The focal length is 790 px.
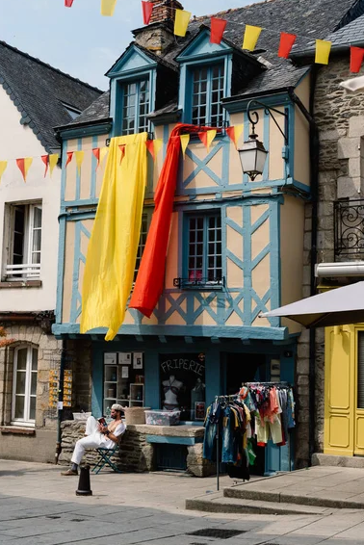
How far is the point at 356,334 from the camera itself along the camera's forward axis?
11.5m

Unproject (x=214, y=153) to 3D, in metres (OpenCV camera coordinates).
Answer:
(0.50, -1.85, 12.24)

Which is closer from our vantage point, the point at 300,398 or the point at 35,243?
the point at 300,398

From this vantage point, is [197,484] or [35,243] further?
[35,243]

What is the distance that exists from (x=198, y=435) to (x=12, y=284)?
4706 millimetres

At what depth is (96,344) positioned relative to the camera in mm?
13670

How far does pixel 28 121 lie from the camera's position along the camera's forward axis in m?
14.8

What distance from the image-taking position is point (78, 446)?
11500 mm

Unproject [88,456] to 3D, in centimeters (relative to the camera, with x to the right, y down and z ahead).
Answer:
(-155, 305, 1307)

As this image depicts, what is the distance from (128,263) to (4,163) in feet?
11.6

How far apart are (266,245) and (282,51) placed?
278cm

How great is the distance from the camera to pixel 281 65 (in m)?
13.0

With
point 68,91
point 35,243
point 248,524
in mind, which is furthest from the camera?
point 68,91

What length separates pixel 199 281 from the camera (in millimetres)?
12291

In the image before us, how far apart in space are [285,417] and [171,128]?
4.95 m

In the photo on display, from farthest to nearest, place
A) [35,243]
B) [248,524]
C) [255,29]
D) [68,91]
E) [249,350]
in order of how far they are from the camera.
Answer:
[68,91] > [35,243] > [249,350] > [255,29] > [248,524]

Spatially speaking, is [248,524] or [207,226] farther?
[207,226]

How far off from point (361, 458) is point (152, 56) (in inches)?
286

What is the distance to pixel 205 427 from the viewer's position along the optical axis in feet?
32.9

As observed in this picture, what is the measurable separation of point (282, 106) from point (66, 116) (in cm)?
616

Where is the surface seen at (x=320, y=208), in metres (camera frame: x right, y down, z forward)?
(2.11, -0.98, 12.02)

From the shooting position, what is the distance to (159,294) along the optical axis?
12346 mm

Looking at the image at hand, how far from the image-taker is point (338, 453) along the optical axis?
1140cm
